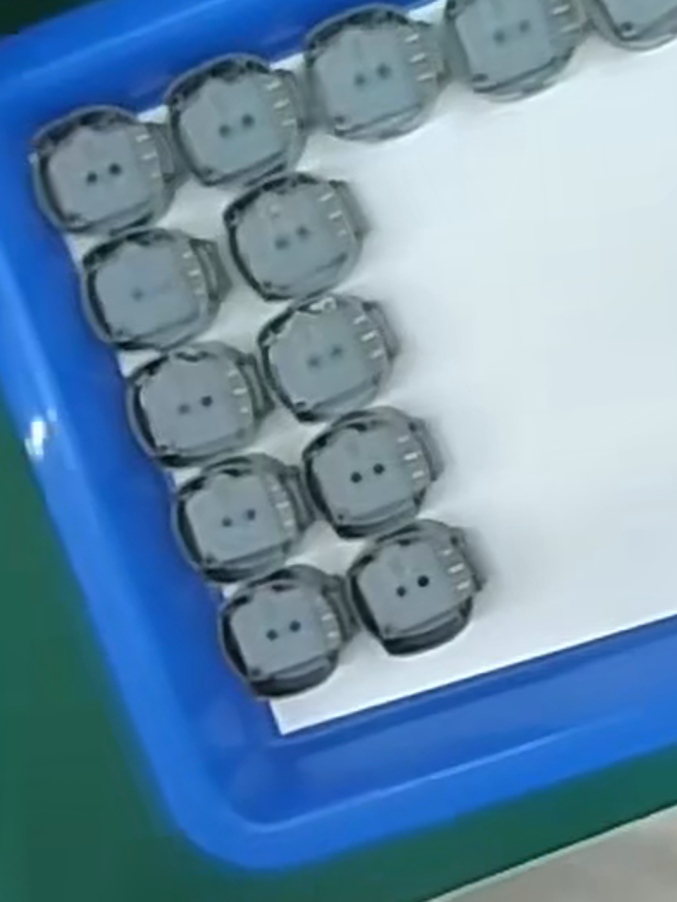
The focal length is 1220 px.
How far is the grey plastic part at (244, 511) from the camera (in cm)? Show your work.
Edges: (176, 516), (312, 516)
Actual span ≈ 2.9 cm
Span in pixels = 312 − 176 = 136 px
Depth = focal length × actual span / span in pixels = 1220 × 2.9 / 136 = 26.0 cm
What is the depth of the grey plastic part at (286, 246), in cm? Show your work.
Edges: (224, 229), (366, 229)
Actual span ≈ 3.0 cm
Span in pixels = 366 − 224 = 142 px
Depth = focal length × actual span / span in pixels = 1220 × 3.0 / 142 = 25.8 cm
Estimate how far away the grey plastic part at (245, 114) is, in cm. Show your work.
Edges: (167, 119), (306, 119)
Actual span ≈ 2.8 cm
Span in pixels = 306 − 167 = 139 px
Depth = focal length × actual span / span in pixels = 1220 × 2.8 / 139 = 24.6 cm
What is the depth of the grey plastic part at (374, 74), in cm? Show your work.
Edges: (305, 74), (445, 74)
Actual span ≈ 2.9 cm
Span in pixels = 445 − 305 = 140 px
Depth = focal length × actual span / span in pixels = 1220 × 2.9 / 140 = 25.3 cm
